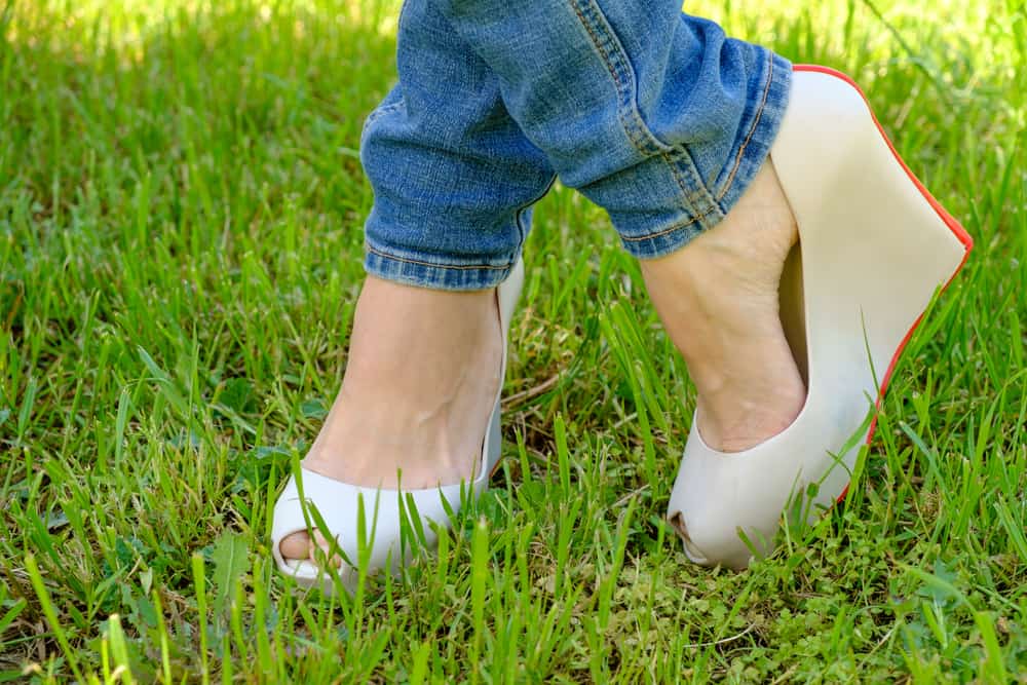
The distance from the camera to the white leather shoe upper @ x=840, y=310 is 0.783 m.
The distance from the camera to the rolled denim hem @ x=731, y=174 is 0.724 m.
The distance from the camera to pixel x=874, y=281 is 0.790 m.
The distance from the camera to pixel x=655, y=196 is 0.709 m.
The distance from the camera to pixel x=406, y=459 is 0.806 m.
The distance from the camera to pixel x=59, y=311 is 0.990 m.
